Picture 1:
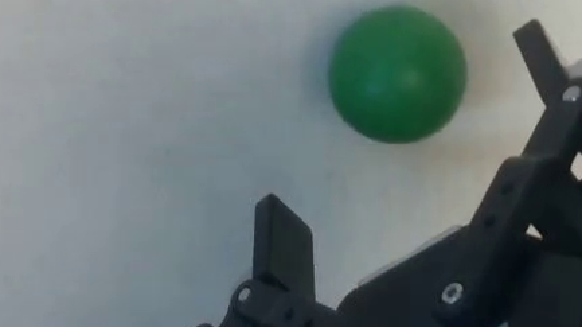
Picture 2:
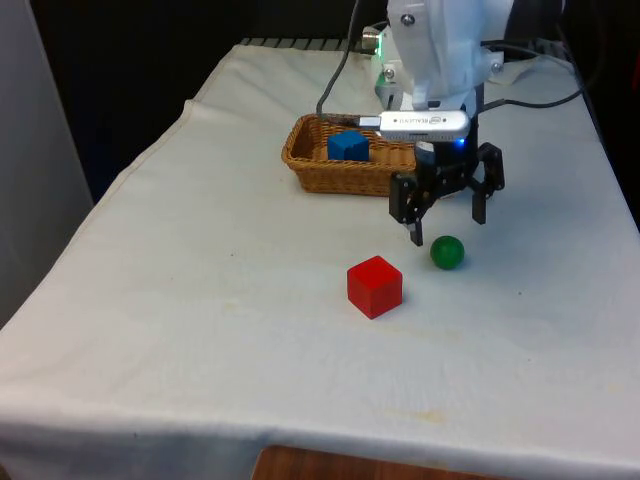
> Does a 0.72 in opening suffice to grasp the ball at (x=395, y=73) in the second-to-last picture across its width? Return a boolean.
false
